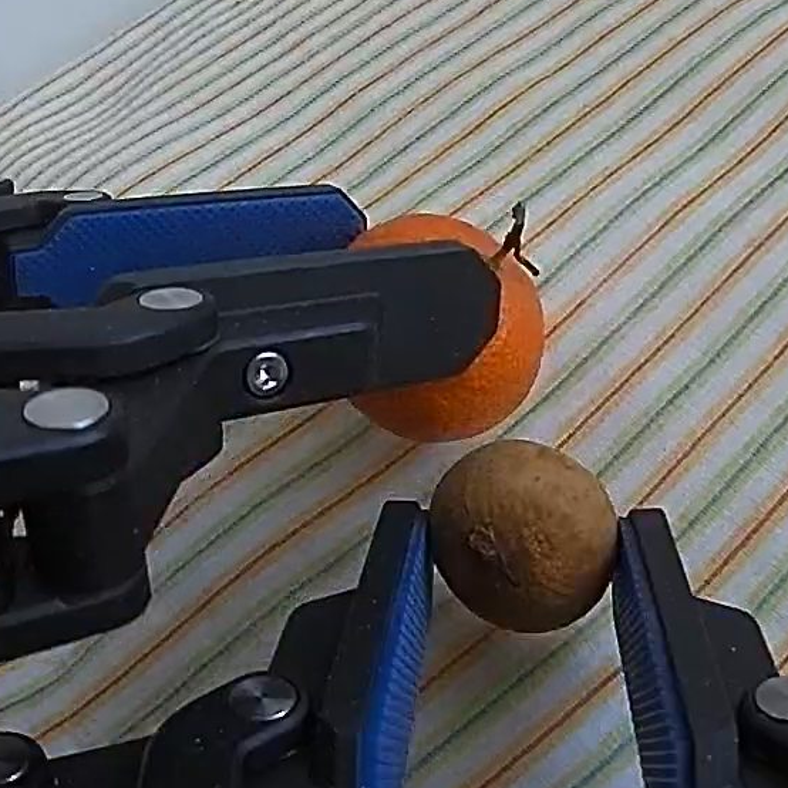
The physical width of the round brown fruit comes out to 2.4cm.
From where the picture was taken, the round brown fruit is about 10.9cm away.
